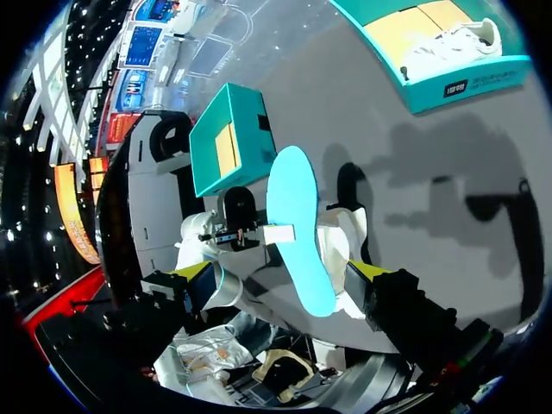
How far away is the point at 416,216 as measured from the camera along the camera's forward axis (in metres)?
0.295

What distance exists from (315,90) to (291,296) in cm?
65.8

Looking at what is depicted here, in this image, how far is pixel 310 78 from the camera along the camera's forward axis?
429 millimetres

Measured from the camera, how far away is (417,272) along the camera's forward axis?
11.38 inches

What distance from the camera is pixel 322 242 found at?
37.5cm

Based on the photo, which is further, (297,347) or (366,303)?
(297,347)

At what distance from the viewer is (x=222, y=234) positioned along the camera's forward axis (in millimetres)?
267

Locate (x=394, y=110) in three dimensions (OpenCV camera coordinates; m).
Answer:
(0.247, -0.187, 0.297)

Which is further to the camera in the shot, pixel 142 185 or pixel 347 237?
pixel 142 185

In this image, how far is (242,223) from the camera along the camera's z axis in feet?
0.999

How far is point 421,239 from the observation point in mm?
287

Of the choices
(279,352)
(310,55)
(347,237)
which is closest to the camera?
(347,237)

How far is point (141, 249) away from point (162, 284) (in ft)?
8.542

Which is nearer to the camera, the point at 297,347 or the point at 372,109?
the point at 372,109

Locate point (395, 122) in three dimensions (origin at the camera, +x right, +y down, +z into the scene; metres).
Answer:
(0.246, -0.162, 0.302)

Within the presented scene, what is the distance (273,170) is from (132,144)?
2.836m

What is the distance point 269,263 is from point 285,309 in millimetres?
196

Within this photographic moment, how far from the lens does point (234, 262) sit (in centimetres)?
83.5

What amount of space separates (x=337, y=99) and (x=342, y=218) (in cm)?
28.9

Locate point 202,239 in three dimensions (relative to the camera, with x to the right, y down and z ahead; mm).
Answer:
(-136, 72, 303)

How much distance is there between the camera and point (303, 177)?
23.8 centimetres

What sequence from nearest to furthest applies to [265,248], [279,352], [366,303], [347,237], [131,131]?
[366,303] < [347,237] < [265,248] < [279,352] < [131,131]

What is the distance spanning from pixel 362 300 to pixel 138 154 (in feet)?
9.616
